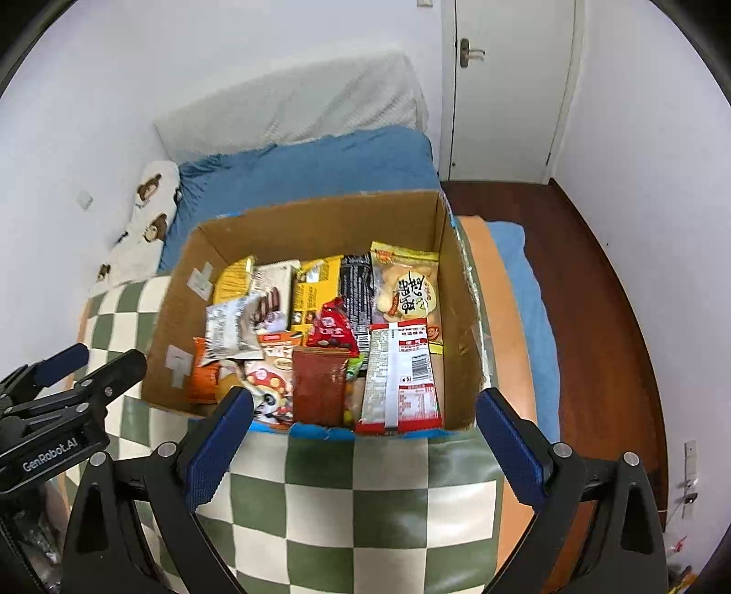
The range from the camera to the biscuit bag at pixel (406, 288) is 331mm.
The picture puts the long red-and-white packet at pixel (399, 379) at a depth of 234mm.
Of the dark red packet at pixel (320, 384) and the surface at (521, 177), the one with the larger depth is the surface at (521, 177).
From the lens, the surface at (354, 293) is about 342mm away.
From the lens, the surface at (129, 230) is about 967mm away.
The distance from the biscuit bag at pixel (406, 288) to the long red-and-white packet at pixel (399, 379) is 129mm.
